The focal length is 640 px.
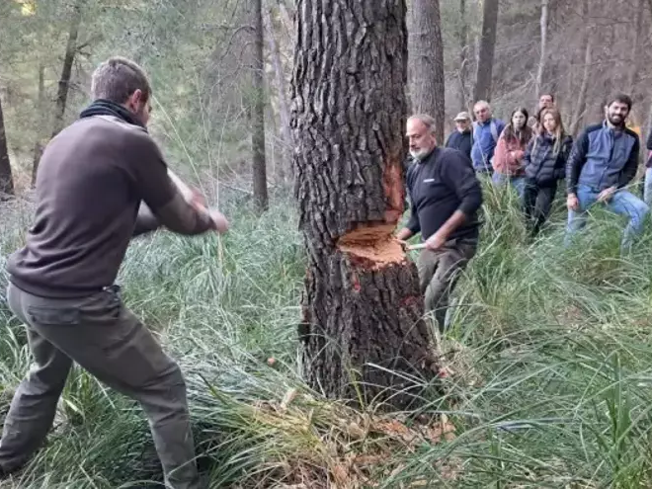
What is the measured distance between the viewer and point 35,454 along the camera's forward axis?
2.94m

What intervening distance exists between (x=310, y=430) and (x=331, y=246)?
2.84 ft

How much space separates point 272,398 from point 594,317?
1877 mm

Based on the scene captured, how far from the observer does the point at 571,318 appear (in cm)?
381

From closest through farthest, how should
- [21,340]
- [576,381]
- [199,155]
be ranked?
[576,381]
[21,340]
[199,155]

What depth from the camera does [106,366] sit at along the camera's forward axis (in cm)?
251

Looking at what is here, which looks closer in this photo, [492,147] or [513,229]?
[513,229]

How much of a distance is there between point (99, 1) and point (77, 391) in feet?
34.8

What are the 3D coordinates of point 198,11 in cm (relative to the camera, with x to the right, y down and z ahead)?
(-187, -341, 934)

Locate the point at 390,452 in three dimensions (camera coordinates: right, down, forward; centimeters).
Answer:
(27, 87, 267)

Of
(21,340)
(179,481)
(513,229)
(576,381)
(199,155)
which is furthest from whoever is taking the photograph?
(199,155)

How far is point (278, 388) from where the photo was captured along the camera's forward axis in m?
3.02

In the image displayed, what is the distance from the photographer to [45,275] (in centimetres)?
247

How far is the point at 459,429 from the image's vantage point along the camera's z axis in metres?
2.39

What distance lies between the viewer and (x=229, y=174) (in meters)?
12.9

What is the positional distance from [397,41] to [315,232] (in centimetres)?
97

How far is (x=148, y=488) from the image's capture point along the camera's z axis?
2.76 meters

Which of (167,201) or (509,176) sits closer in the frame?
(167,201)

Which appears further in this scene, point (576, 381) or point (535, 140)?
point (535, 140)

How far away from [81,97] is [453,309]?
44.5 feet

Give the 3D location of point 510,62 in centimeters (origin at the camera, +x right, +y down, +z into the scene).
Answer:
(470, -463, 1621)

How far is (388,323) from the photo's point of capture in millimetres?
3097

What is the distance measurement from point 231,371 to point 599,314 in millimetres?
2006
